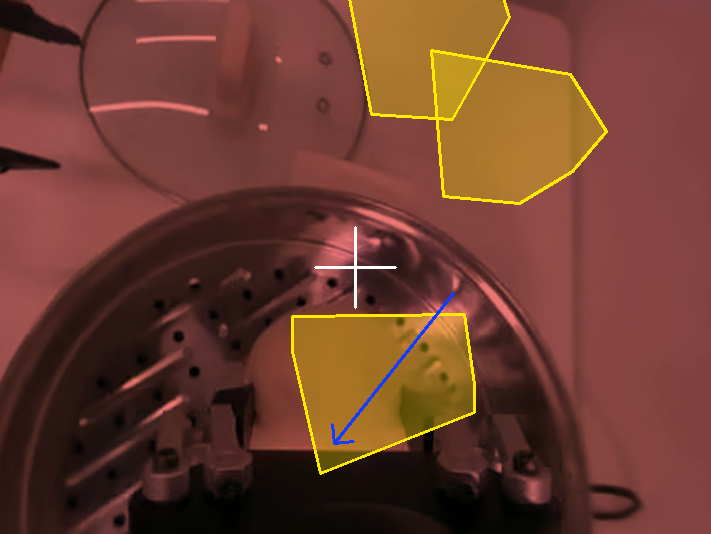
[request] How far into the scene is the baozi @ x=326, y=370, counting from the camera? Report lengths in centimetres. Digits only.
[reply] 22.9
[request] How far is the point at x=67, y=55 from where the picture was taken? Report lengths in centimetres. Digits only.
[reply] 49.6
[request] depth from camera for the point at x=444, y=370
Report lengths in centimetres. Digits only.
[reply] 34.6
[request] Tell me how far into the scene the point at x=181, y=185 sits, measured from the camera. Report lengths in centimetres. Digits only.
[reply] 49.1
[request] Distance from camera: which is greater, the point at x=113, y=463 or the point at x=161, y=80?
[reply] point at x=161, y=80
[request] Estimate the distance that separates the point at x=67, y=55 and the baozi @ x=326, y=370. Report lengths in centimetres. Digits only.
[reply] 44.9
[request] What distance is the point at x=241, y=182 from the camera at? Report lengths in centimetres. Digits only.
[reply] 50.6
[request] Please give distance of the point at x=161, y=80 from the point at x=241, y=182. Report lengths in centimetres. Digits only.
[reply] 13.0
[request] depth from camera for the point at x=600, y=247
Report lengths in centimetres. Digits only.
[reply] 57.9
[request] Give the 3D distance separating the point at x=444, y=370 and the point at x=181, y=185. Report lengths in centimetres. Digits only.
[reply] 29.5
